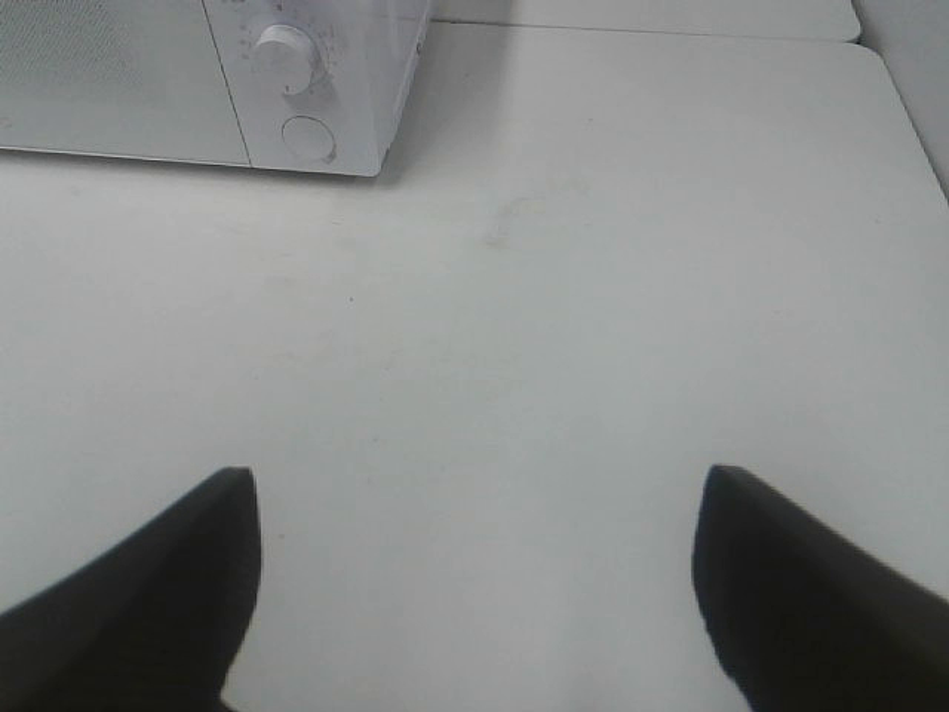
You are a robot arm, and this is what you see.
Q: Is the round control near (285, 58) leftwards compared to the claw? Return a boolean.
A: true
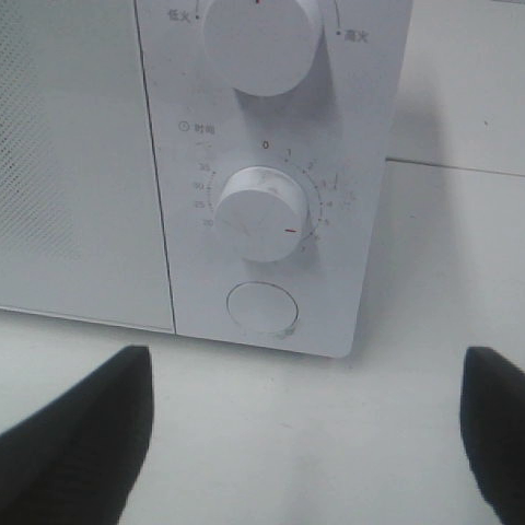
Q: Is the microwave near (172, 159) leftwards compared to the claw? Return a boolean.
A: true
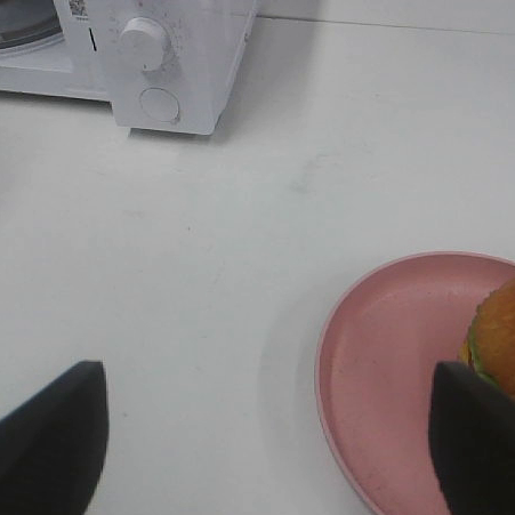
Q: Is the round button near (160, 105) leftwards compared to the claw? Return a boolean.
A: true
